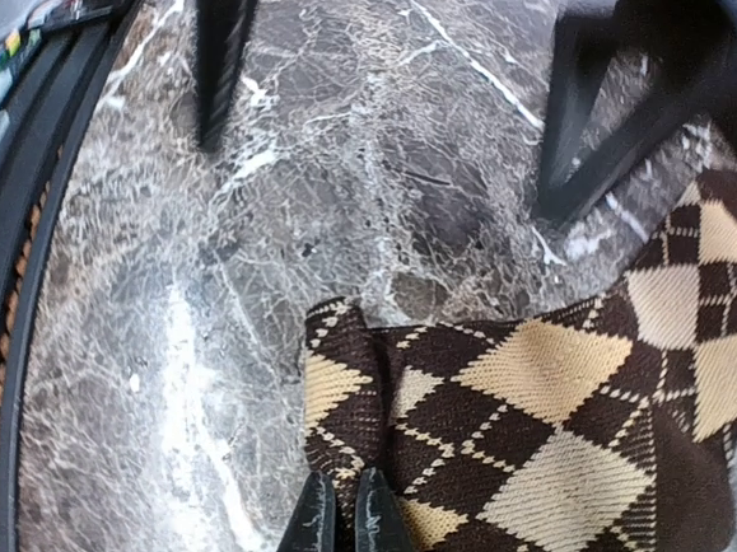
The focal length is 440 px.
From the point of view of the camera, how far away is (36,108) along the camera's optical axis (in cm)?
17.7

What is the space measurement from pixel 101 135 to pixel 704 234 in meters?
0.264

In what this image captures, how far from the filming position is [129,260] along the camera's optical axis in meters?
0.132

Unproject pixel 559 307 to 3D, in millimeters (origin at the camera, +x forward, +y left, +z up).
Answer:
(132, -62, -10)

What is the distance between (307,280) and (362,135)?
69mm

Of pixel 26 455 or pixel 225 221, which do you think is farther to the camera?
pixel 225 221

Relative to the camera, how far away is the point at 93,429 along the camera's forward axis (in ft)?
0.335

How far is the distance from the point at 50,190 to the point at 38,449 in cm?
10.8

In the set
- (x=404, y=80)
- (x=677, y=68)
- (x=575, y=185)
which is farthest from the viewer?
(x=404, y=80)

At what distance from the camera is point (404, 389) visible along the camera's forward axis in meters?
0.111

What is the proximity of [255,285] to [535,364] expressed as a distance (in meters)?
0.085

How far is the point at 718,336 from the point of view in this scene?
119 mm

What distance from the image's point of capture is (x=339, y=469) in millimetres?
91

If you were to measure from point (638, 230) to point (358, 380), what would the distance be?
129 mm

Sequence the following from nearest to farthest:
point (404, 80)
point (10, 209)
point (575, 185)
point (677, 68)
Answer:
point (677, 68)
point (575, 185)
point (10, 209)
point (404, 80)

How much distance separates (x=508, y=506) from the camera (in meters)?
0.094

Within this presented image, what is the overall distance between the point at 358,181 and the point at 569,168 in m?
0.073

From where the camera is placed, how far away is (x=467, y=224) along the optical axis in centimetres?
14.7

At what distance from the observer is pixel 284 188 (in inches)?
5.93

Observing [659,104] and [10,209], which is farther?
[10,209]

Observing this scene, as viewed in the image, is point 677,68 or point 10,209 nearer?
point 677,68

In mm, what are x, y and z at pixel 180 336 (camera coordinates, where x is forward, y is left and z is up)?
(120, 55, -18)

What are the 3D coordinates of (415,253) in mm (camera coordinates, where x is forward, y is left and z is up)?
(140, -15, 7)
